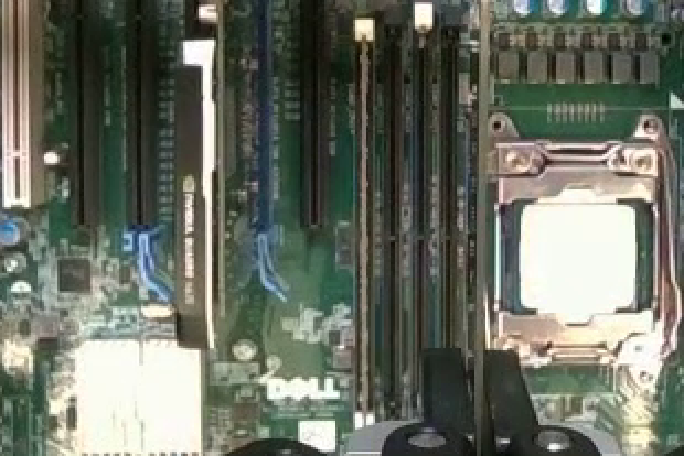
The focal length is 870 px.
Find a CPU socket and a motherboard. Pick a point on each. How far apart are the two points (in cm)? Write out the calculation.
CPU socket: at (585, 212), depth ≈ 31.5 cm
Motherboard: at (285, 128), depth ≈ 31.5 cm
Offset across the image ≈ 11.3 cm
Depth offset = 31.5 - 31.5 = 0.0 cm
Straight-line distance = sqrt(offset across the image^2 + depth offset^2) = sqrt(11.3^2 + 0.0^2) = 11.3 cm
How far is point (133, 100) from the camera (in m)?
0.306
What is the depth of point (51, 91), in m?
0.310
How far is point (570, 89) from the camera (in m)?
0.319
